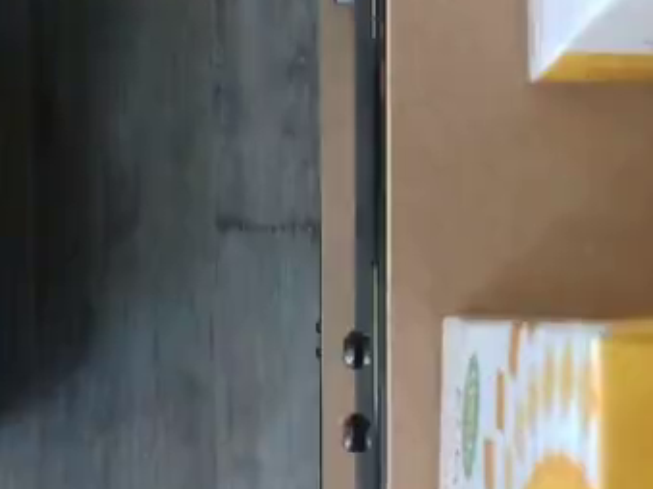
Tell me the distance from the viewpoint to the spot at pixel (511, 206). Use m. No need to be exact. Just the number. 0.24
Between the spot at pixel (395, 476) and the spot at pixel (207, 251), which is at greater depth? spot at pixel (207, 251)
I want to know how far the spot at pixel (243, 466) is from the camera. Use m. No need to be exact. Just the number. 0.96
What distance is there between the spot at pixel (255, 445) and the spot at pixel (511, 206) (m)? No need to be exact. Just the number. 0.75
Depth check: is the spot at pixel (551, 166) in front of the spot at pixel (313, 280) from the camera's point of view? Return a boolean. True
